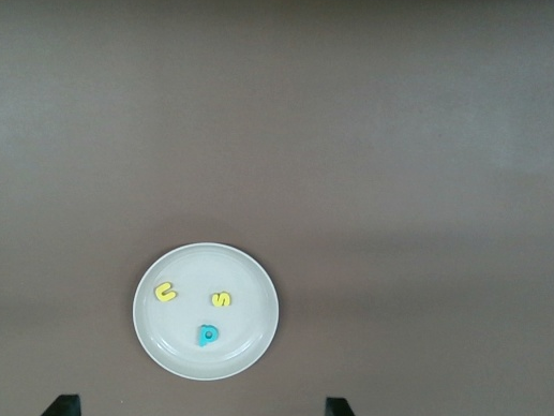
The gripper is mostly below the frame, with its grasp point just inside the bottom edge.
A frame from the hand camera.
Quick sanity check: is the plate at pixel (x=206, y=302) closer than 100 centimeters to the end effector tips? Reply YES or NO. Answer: YES.
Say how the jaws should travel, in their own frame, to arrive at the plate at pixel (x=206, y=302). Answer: 2.4 centimeters left, 5.4 centimeters down, 41.3 centimeters forward.
